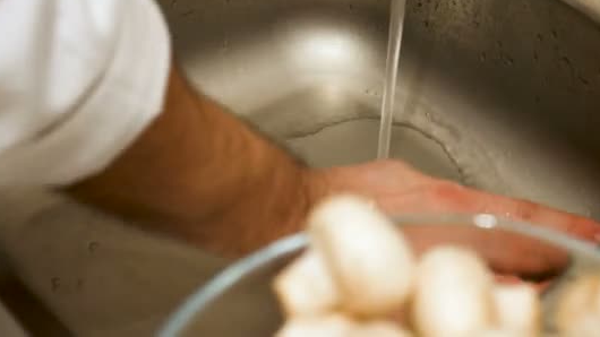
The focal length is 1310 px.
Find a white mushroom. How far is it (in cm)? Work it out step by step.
Pixel: (362, 255)
Edges: (330, 199), (395, 309)
Size in pixels = sqrt((395 - 330)**2 + (309 - 199)**2) = 128 px
Actual size ~ 4.6 cm
Depth = focal length * actual size / size in pixels = 1310 * 4.6 / 128 = 47.1 cm
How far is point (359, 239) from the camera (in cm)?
47.1
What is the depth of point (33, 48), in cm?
54.0
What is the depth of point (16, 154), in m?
0.552
